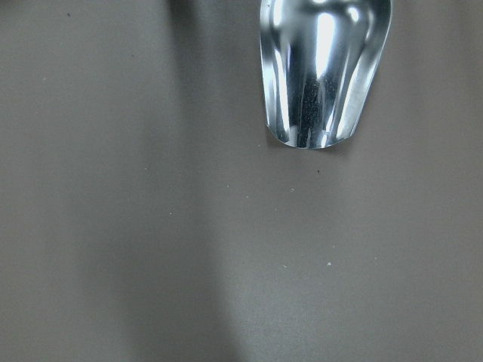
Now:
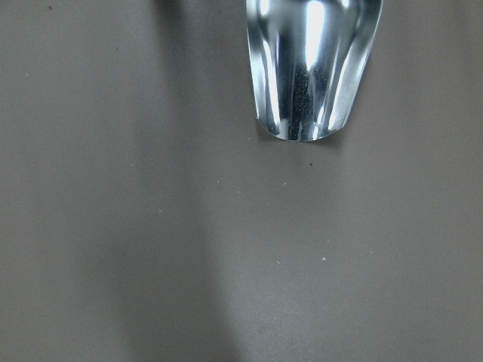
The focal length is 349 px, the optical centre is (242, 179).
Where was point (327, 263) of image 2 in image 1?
[332, 268]
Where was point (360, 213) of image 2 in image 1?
[365, 220]
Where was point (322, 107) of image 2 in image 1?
[331, 116]
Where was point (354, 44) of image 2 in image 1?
[363, 56]
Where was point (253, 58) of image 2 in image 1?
[265, 67]
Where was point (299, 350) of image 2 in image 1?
[304, 353]
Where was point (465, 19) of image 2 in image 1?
[470, 33]
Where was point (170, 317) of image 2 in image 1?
[178, 317]
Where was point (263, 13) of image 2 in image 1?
[275, 25]
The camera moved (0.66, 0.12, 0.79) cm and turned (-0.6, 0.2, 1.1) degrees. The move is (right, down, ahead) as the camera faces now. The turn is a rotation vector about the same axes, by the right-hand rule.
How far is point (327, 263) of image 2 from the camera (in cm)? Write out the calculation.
Match in image 1: (332, 268)
Lens distortion: small
Without the rotation = (332, 268) rotated by (0.6, -0.2, -1.1) degrees = (332, 262)
Disparity in x = 332 − 327 = 5 px, too small to triangulate
Depth by eye ≈ 29.2 cm
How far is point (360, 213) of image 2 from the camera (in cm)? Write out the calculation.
Match in image 1: (365, 220)
Lens distortion: small
Without the rotation = (365, 220) rotated by (0.6, -0.2, -1.1) degrees = (364, 214)
Disparity in x = 364 − 360 = 4 px, too small to triangulate
Depth by eye ≈ 29.1 cm
